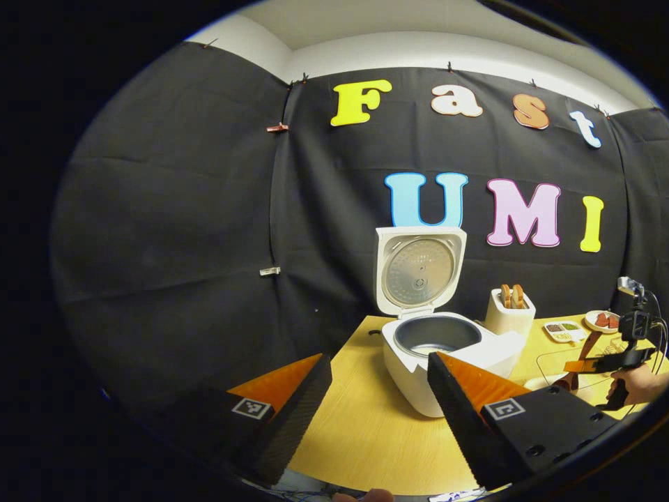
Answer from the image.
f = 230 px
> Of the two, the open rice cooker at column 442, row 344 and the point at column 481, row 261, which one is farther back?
The point at column 481, row 261
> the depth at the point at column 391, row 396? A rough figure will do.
15 inches
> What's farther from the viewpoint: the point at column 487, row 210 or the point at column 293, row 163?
The point at column 293, row 163
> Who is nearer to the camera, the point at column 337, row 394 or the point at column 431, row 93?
The point at column 337, row 394
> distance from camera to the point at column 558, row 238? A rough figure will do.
23 inches
